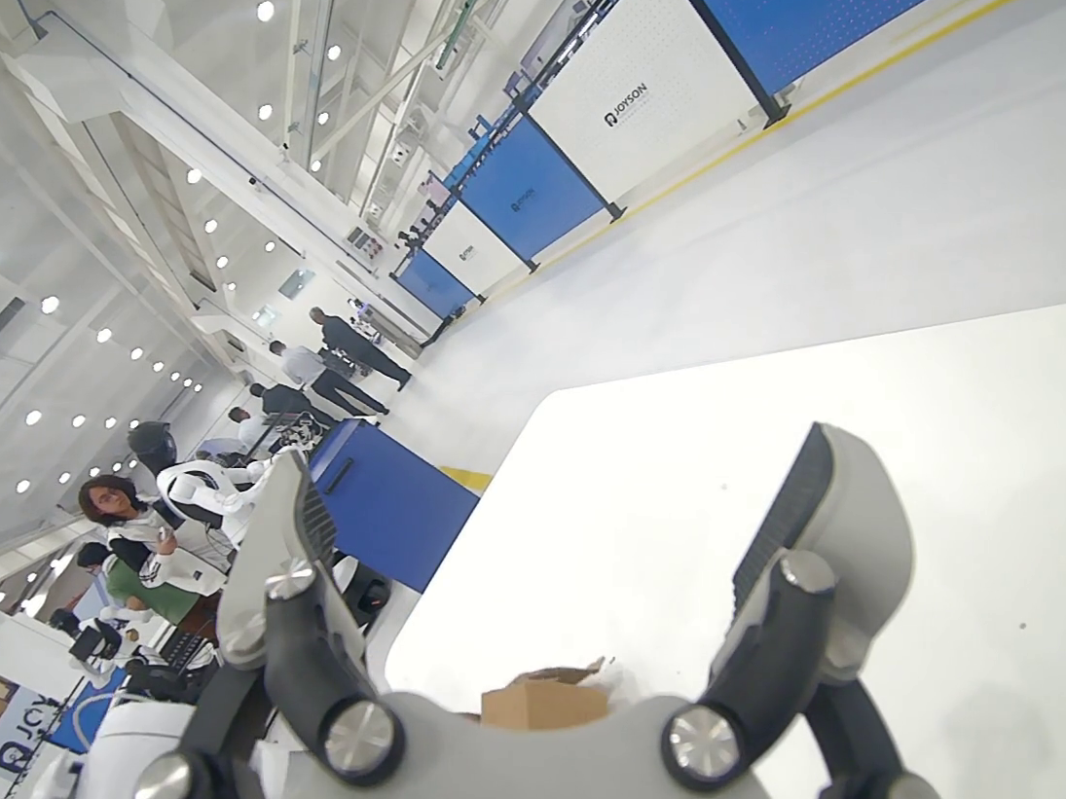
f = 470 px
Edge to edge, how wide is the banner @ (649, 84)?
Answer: 4.3ft.
